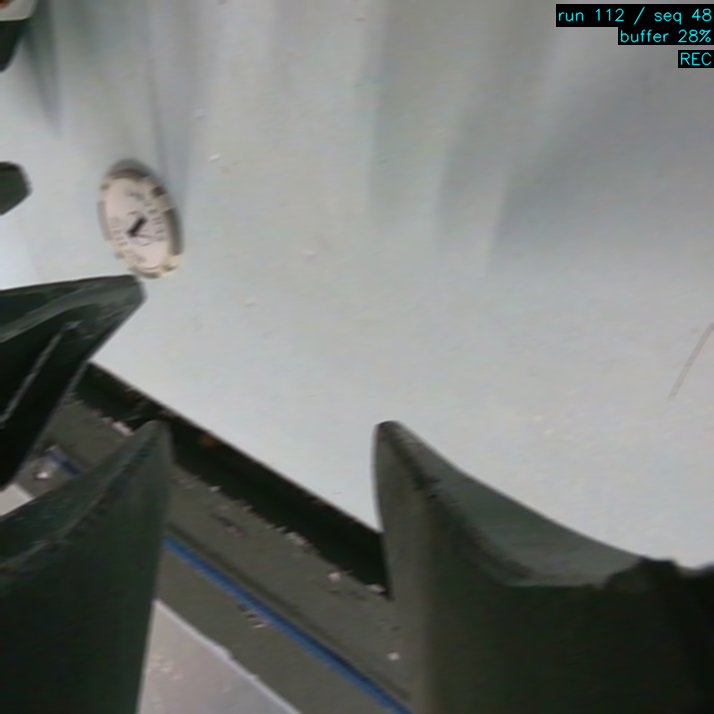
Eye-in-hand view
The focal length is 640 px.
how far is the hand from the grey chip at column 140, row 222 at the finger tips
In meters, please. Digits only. 0.113
